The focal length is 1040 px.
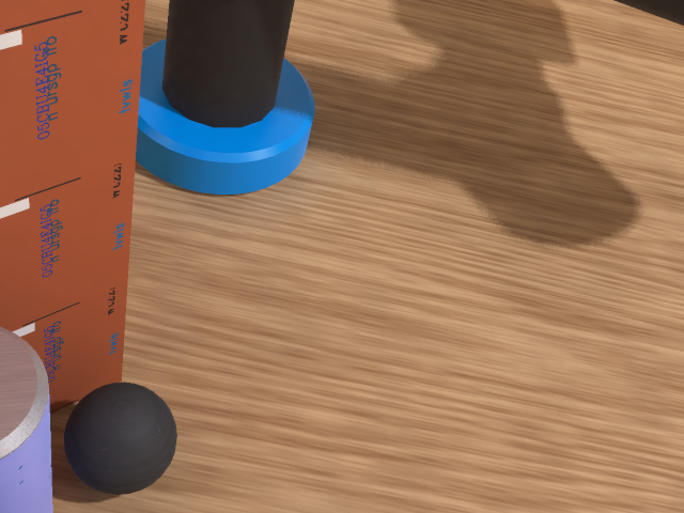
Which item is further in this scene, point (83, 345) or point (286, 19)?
point (286, 19)

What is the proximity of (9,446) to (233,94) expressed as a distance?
291 mm

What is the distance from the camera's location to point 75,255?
437 mm

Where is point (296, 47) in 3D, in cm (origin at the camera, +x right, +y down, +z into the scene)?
(-3.3, -15.0, 74.5)

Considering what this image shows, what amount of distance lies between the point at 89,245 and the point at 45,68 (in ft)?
0.337

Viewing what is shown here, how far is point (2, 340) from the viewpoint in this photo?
1.295 feet

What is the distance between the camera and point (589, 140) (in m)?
0.740

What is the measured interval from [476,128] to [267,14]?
0.687 ft

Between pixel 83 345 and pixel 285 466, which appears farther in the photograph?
pixel 285 466

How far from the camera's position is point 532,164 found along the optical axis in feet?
2.333

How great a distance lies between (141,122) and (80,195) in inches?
8.32

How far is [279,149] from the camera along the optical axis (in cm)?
62.4

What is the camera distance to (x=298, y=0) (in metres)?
0.782

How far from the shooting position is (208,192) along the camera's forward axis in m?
0.628

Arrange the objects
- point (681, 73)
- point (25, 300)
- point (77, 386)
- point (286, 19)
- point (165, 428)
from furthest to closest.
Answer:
point (681, 73) > point (286, 19) > point (77, 386) > point (165, 428) > point (25, 300)

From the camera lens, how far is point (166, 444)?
474mm

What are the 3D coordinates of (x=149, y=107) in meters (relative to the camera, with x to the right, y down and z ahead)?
(-0.116, -0.089, 0.623)

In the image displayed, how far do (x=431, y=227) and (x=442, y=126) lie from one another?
98mm

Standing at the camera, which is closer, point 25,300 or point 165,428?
point 25,300

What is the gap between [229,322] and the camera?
1.882 ft

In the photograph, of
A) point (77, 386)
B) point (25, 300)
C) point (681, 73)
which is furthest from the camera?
point (681, 73)

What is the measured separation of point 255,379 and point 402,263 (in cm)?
12.7

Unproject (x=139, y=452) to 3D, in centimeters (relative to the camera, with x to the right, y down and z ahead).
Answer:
(-9.0, 8.7, 46.3)
